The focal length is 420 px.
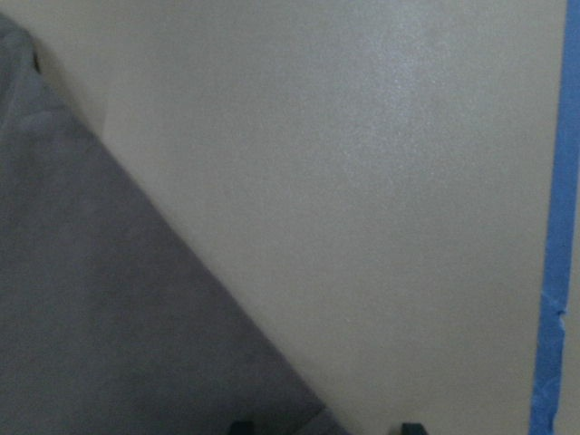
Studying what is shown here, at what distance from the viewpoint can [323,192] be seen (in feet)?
0.536

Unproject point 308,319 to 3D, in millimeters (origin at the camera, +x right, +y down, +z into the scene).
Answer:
(7, 39, 159)

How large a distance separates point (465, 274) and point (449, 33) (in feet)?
0.316

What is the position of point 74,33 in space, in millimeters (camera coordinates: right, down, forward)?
(-89, -75, 171)

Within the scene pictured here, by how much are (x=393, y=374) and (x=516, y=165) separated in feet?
0.307

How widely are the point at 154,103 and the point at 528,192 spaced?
0.496ft

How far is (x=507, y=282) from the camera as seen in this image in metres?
0.159

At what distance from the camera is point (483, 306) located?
15.8cm

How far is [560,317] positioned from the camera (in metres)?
0.156

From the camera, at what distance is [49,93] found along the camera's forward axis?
16.8 centimetres

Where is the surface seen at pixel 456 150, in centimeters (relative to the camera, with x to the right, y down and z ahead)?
(6.5, -2.6, 16.4)

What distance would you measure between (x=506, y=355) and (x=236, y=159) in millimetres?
126

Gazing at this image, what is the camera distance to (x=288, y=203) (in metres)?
0.163

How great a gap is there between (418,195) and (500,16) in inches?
3.21

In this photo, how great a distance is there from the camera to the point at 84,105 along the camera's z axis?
0.168 metres

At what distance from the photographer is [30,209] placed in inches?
6.43

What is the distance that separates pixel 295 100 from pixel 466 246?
0.088 metres

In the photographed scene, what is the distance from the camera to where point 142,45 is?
170 mm
